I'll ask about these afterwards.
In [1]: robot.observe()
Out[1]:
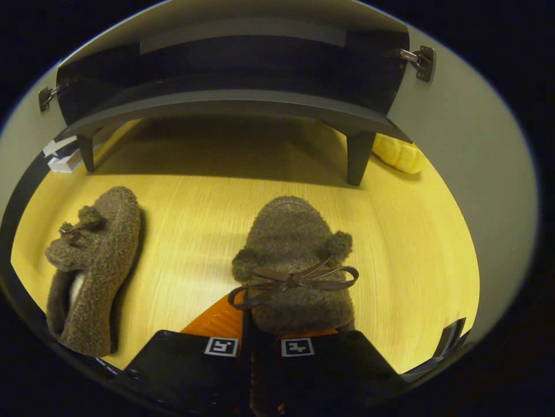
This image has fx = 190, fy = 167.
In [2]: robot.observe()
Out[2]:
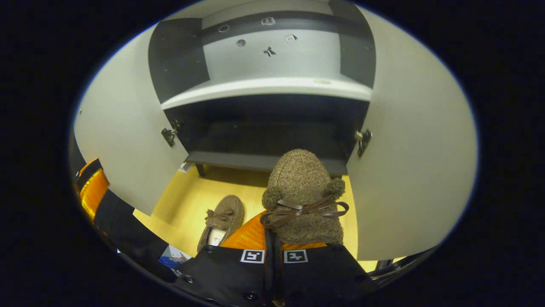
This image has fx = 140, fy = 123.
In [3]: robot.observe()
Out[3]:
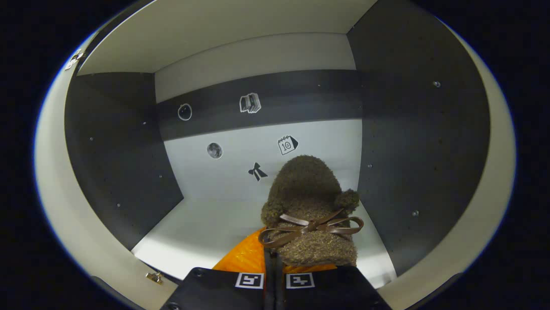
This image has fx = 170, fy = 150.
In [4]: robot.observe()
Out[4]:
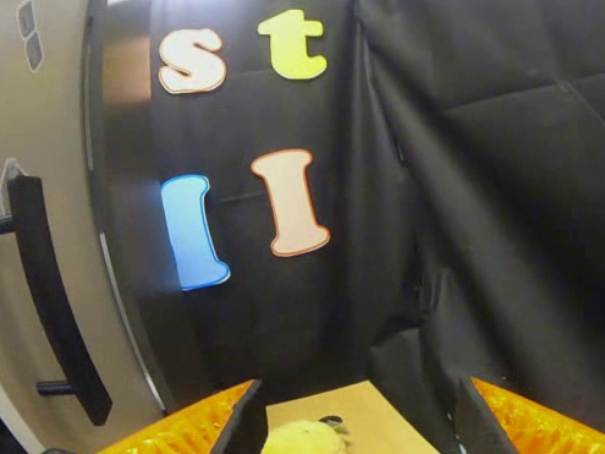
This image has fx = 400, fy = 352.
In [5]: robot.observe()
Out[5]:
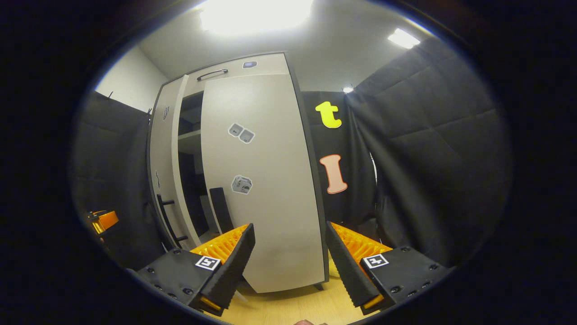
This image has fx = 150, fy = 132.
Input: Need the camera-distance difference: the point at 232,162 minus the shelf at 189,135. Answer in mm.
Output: -50 mm
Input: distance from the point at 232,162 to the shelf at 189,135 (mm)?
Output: 211 mm
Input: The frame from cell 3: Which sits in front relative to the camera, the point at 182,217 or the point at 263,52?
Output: the point at 263,52
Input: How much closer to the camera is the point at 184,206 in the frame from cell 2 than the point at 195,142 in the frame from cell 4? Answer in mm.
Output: 606 mm
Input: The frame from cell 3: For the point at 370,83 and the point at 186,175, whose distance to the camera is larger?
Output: the point at 186,175
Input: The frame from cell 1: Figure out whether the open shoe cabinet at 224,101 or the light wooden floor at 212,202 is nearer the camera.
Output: the open shoe cabinet
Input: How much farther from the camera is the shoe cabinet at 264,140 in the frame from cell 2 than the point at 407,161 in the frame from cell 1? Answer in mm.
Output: 145 mm
